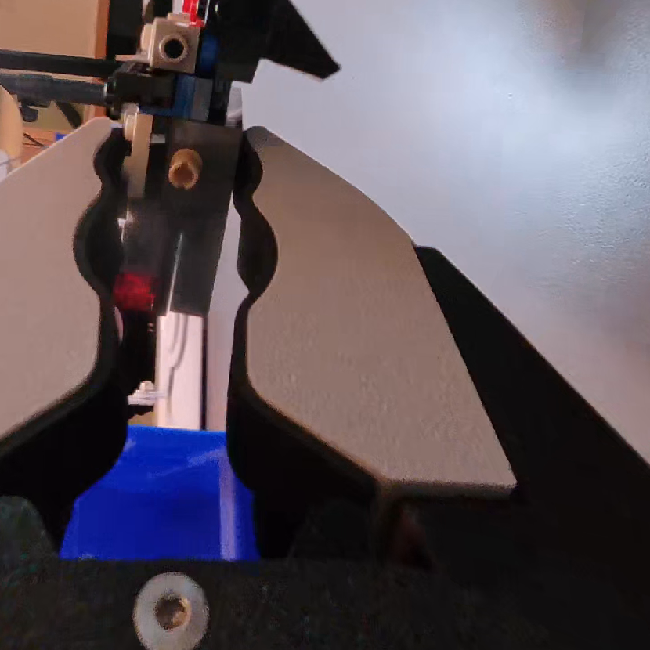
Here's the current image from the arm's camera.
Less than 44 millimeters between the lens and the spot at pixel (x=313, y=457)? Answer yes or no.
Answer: No
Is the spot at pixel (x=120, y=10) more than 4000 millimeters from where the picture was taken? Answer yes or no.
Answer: No
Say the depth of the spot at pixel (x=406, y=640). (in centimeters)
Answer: 5.7
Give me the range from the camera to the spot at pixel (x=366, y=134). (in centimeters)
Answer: 22.1
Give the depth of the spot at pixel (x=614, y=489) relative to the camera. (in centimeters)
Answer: 7.6
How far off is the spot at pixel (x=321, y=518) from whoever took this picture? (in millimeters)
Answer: 66
